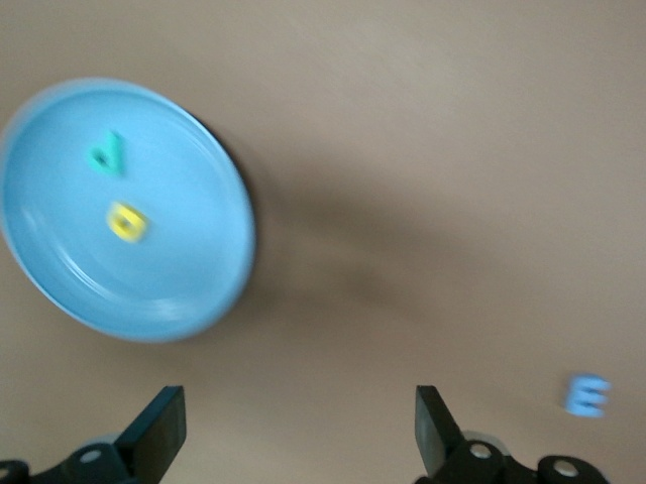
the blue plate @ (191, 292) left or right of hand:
Left.
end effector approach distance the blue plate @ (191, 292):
16.0 cm.
